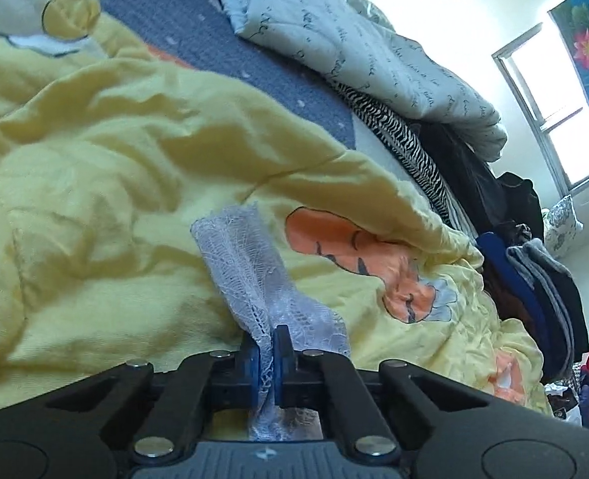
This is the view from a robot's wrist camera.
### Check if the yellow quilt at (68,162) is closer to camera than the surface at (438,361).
Yes

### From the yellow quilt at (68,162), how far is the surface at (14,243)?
0.044 m

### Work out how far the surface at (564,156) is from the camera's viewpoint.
1.740 m

